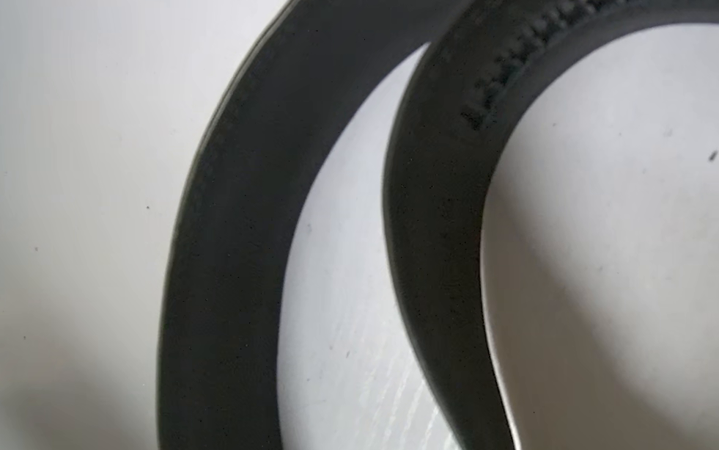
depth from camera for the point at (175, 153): Close to 0.208 metres.
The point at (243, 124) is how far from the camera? It's about 0.148 metres away.
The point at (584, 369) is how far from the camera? 0.097 metres from the camera.
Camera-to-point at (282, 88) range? Around 0.143 metres.
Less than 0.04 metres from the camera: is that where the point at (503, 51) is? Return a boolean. False
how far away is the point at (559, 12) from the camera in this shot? The camera is 0.093 metres from the point at (559, 12).
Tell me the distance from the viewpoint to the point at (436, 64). 0.103 metres.
